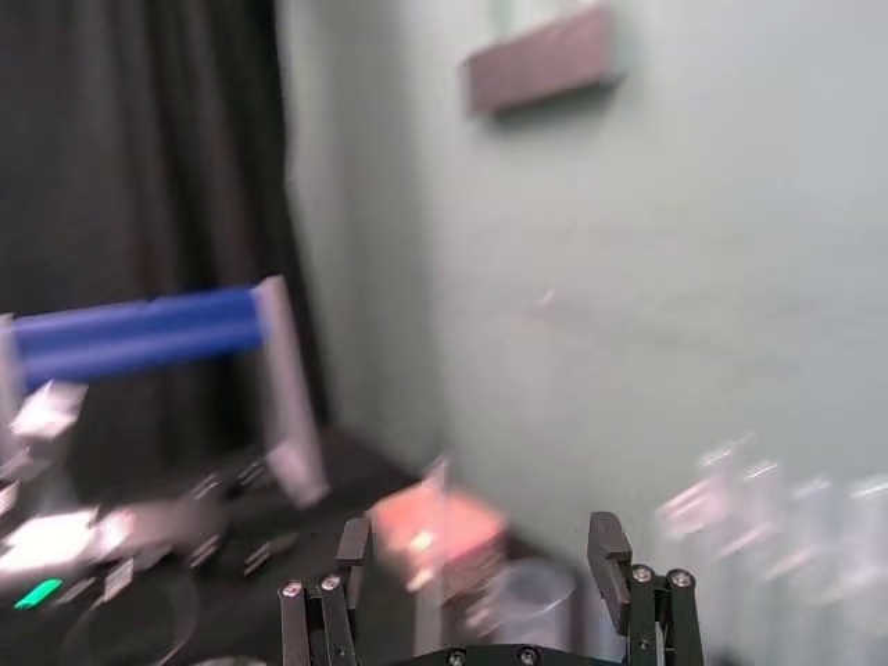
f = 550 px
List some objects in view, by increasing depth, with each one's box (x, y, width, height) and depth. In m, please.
1. clear plastic cup: [490, 558, 84, 93]; 0.453 m
2. pink box: [369, 484, 139, 115]; 0.536 m
3. blue roll: [12, 289, 252, 102]; 0.584 m
4. black curtain: [0, 0, 329, 498]; 1.044 m

